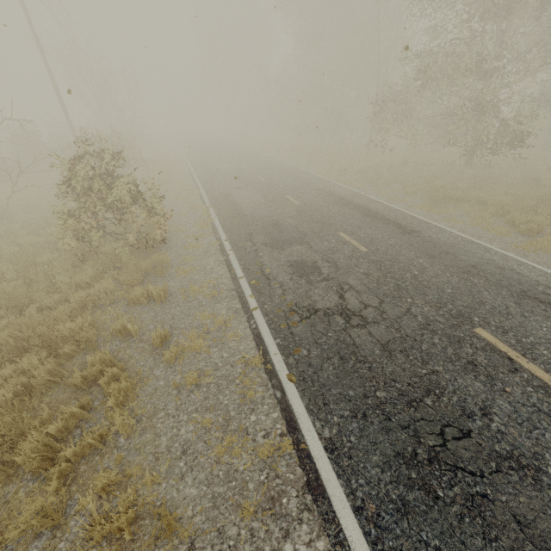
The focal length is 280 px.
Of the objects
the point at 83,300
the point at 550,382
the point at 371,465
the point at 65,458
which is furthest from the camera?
the point at 83,300

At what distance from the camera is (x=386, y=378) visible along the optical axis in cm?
430

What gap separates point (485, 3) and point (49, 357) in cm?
1747

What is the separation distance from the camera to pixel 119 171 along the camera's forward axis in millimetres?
14914

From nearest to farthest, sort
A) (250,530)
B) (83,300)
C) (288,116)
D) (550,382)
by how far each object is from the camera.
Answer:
1. (250,530)
2. (550,382)
3. (83,300)
4. (288,116)

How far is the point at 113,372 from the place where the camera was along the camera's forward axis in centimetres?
471

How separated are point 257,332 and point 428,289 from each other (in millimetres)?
3929

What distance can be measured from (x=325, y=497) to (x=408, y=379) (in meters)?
2.08

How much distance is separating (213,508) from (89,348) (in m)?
3.80

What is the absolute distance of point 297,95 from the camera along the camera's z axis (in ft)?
87.4

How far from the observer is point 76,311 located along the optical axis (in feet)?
21.0

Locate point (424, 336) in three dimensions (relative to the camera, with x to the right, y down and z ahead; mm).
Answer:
(2685, 1097, 4980)

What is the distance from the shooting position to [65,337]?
5.49 meters

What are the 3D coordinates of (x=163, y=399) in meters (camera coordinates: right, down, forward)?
(-1.80, 1.98, 4.42)

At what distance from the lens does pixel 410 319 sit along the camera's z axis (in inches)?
211

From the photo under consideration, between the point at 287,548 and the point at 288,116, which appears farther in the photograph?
the point at 288,116

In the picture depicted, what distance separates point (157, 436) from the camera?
392 centimetres

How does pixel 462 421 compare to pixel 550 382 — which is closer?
pixel 462 421

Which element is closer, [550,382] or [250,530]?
[250,530]

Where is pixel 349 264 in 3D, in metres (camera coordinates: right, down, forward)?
(1.95, -0.29, 7.30)
